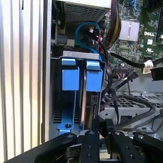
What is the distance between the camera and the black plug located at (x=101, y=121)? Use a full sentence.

Looking through the camera, the black plug located at (x=101, y=121) is about 16 centimeters away.

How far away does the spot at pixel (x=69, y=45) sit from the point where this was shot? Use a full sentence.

The spot at pixel (x=69, y=45) lies at roughly 21 centimeters from the camera.

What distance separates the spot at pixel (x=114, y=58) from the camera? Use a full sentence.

Relative to the camera, the spot at pixel (x=114, y=58) sits at a depth of 31 centimeters.

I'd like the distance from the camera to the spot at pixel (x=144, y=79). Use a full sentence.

Along the camera's viewing axis, the spot at pixel (x=144, y=79) is 34 centimeters out.

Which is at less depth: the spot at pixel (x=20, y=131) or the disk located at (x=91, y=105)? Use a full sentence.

Of the spot at pixel (x=20, y=131) and the disk located at (x=91, y=105), the one in front from the camera's view is the disk located at (x=91, y=105).

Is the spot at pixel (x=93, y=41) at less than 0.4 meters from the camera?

yes

